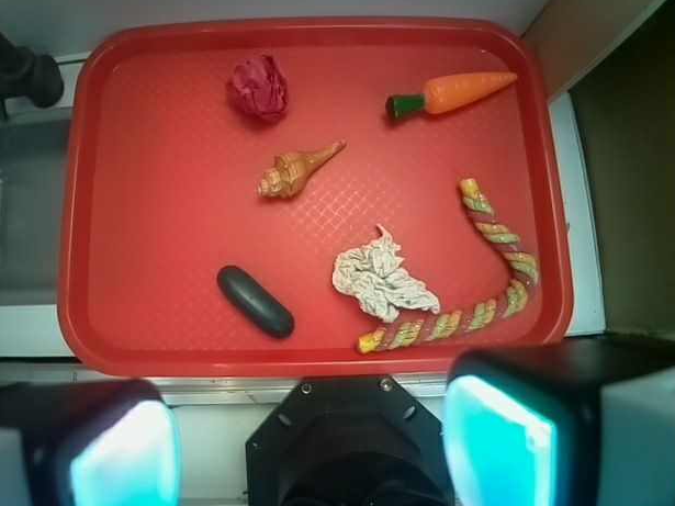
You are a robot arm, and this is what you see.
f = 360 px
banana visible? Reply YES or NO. NO
What's the distance from my viewpoint to the crumpled red cloth? Answer in cm. 27.0
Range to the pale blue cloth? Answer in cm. No pale blue cloth in this image
So how far away from us is pixel <204, 278> in this picture? Answer in cm. 28.2
Locate the carrot and estimate the distance from the camera (cm). <454, 93>, 30.1cm
Locate the red tray with one point. <91, 218>
